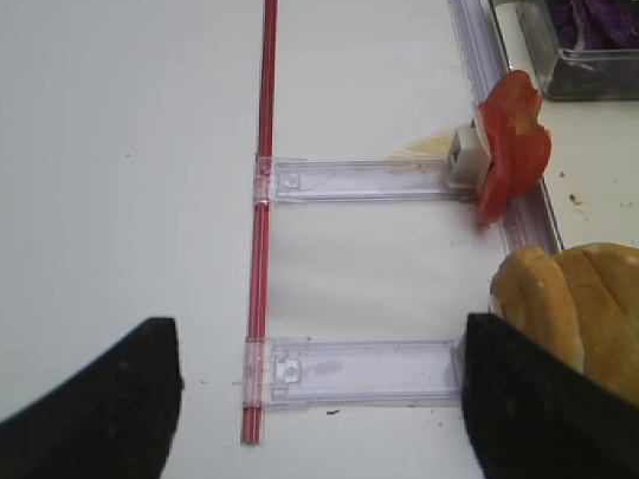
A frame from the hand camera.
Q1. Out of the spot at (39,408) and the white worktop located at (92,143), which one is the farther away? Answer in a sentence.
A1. The more distant is the white worktop located at (92,143).

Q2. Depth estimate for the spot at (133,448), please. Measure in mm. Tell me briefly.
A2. Around 95 mm.

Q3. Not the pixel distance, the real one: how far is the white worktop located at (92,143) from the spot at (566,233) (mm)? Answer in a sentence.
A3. The distance is about 335 mm.

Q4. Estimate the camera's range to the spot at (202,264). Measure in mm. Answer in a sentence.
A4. It's 370 mm away.

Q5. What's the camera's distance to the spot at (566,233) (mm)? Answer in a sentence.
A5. The camera is 378 mm from the spot at (566,233).

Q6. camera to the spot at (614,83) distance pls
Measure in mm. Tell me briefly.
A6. Roughly 423 mm from the viewpoint.

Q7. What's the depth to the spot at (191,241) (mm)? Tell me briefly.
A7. Somewhere near 379 mm.

